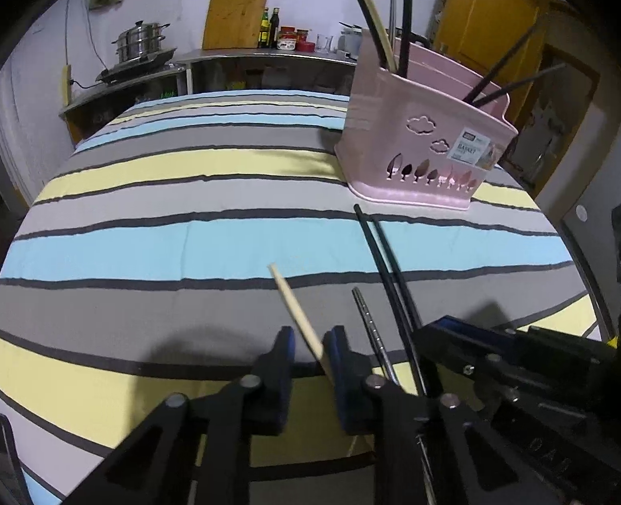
Q: Need to know if the spot at (328, 238) is further from the camera than the wooden chopstick located at (297, 312). Write 1 for yes and 0 for no.
A: 1
Q: Camera distance of the spot at (213, 72)?
A: 987 millimeters
Q: Report the depth value at the spot at (341, 142).
A: 231 millimeters
Q: Give the 3D distance separating the wooden chopstick located at (297, 312) and the spot at (328, 238).
A: 56 millimeters
Q: Seen from the camera, which is farther off, the spot at (307, 142) or the spot at (485, 309)?
A: The spot at (307, 142)
Q: Tell me which of the spot at (168, 204) and the spot at (246, 338) is more distant from the lens.
A: The spot at (168, 204)
